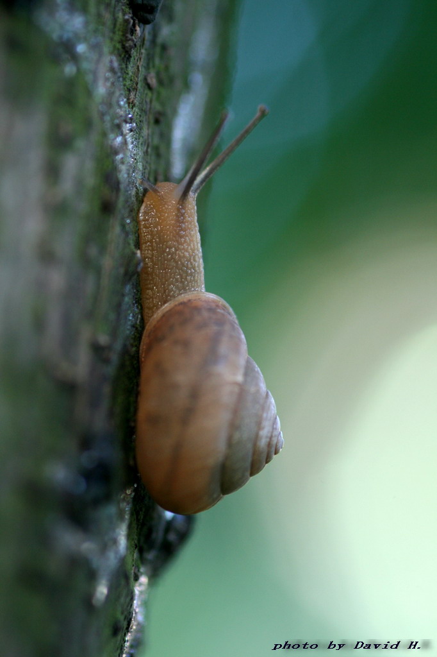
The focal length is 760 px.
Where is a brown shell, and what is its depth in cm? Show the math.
Location: (199, 407)
Opposite edges: (197, 292), (203, 509)
Span in the image = sqrt((203 - 197)^2 + (509 - 292)^2) = 217 px
Physical span: about 2.1 cm
Depth = focal length * physical span / span in the image = 760 * 2.1 / 217 = 7.4 cm
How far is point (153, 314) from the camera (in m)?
0.080
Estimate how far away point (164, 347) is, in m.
0.074
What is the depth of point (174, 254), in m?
0.084
